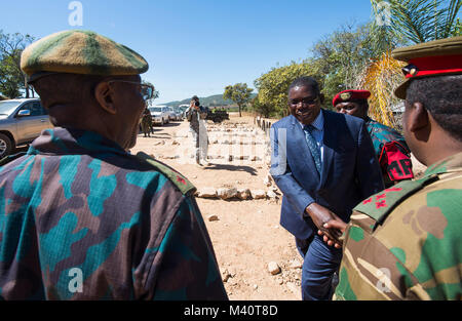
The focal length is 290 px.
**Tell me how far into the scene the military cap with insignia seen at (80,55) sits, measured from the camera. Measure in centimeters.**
about 68.8 cm

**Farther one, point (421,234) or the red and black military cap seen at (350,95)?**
the red and black military cap seen at (350,95)

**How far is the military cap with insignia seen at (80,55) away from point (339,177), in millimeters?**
about 1120 mm

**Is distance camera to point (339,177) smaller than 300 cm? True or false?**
true

